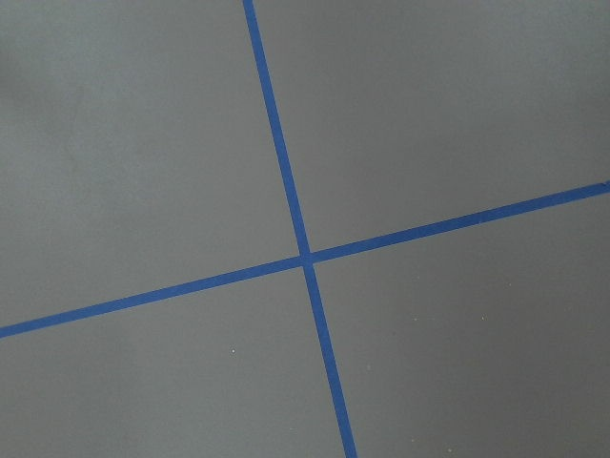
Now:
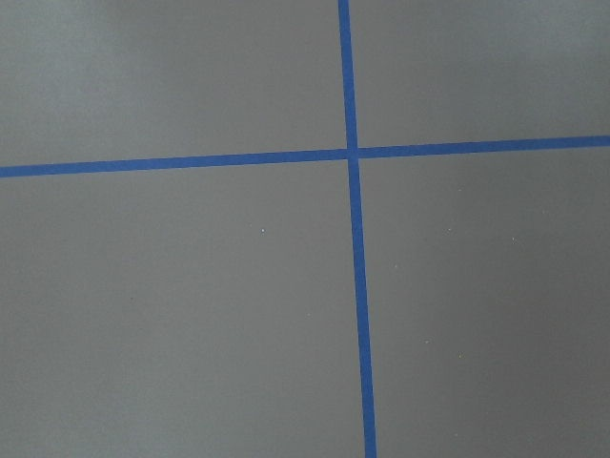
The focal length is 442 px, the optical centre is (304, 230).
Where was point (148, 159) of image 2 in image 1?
[119, 300]
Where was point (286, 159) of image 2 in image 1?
[244, 277]
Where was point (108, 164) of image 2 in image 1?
[84, 311]
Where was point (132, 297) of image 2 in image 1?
[125, 434]
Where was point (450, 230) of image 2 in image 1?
[416, 319]
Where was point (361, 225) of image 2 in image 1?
[327, 329]
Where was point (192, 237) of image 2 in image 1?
[169, 367]
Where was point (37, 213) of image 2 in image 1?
[31, 367]
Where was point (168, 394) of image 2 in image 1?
out of view
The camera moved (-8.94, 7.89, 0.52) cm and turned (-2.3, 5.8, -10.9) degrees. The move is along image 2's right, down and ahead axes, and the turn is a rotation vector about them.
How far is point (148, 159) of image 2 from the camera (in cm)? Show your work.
Match in image 1: (119, 300)
Lens distortion: small
Corrected for the turn = (119, 300) rotated by (2.3, -5.8, 10.9) degrees = (56, 243)
Shift in x = 56 - 148 = -92 px
Pixels from centre = 56 - 304 = -248 px
Depth = (focal length × move right - pixels from centre × move ahead) / shift = (442 × (-8.94) - (-248) × 0.52) / (-92) = (-3951.48 - (-128.96)) / (-92) = -3822.52 / (-92) = 41.5 cm
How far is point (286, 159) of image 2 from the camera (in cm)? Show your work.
Match in image 1: (244, 277)
Lens distortion: small
Corrected for the turn = (244, 277) rotated by (2.3, -5.8, 10.9) degrees = (192, 243)
Shift in x = 192 - 286 = -94 px
Pixels from centre = 192 - 304 = -112 px
Depth = (focal length × move right - pixels from centre × move ahead) / shift = (442 × (-8.94) - (-112) × 0.52) / (-94) = (-3951.48 - (-58.24)) / (-94) = -3893.24 / (-94) = 41.4 cm
